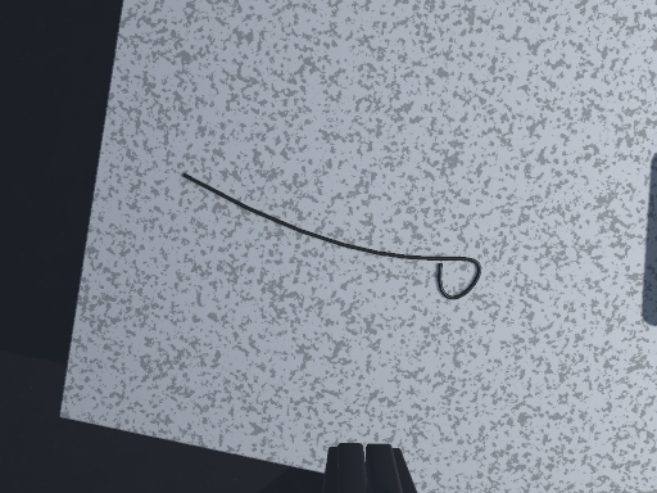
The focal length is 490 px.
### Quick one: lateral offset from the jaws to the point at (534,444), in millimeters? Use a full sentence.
The lateral move that lines the hand up with the point at (534,444) is 165 mm to the right.

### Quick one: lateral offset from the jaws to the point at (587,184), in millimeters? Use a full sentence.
The lateral move that lines the hand up with the point at (587,184) is 197 mm to the right.

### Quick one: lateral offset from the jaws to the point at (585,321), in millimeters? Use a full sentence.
The lateral move that lines the hand up with the point at (585,321) is 202 mm to the right.

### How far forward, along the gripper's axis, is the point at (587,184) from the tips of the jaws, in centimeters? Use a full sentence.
Along where the gripper points, the separation between its tips and the point at (587,184) is 27.3 cm.

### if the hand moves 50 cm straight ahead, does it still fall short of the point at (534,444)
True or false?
False

